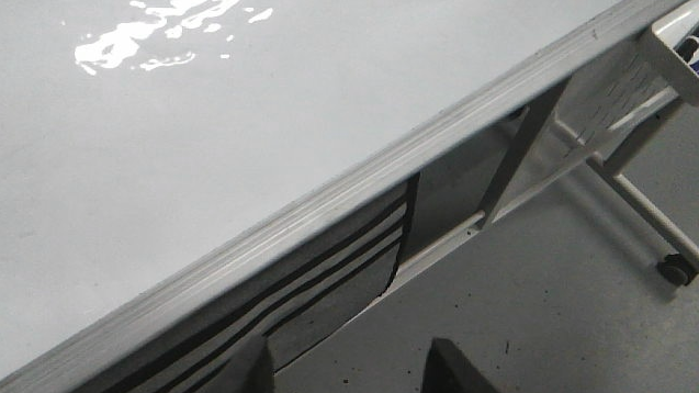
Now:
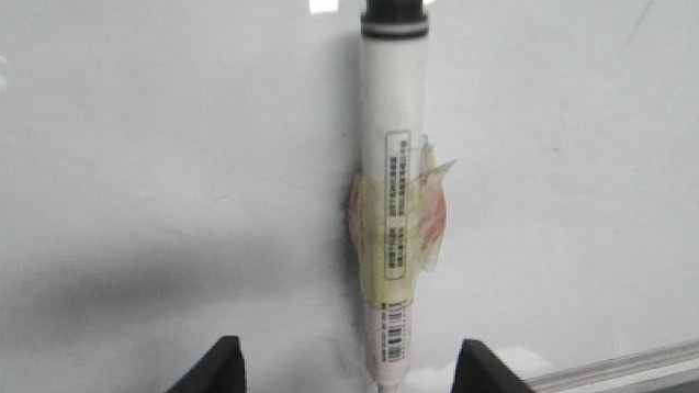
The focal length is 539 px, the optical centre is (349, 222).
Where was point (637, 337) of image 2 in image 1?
[308, 178]
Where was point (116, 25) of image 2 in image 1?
out of view
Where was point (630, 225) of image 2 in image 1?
[246, 77]
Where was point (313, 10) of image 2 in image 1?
out of view
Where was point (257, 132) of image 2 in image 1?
out of view
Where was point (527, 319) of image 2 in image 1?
[200, 186]
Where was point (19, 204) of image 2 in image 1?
out of view
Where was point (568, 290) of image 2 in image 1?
[224, 149]
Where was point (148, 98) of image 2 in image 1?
out of view
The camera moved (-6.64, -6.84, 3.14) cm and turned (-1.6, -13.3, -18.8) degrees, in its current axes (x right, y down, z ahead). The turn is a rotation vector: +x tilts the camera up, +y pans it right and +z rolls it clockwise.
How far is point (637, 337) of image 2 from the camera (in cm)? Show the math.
Match in image 1: (308, 178)
Lens distortion: small
Without the rotation = (308, 178) rotated by (1.6, 13.3, 18.8) degrees = (451, 172)
Parallax in x = 451 - 637 = -186 px
Pixels from centre = 451 - 349 = 102 px
Depth = (focal length · move right - pixels from centre · move ahead) / parallax = (539 · (-6.64) - 102 · 3.14) / (-186) = (-3578.96 - 320.28) / (-186) = -3899.24 / (-186) = 21.0 cm
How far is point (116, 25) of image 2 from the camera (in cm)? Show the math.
Match in image 1: out of view, so can't triangulate
Estimated depth ≈ 13.8 cm
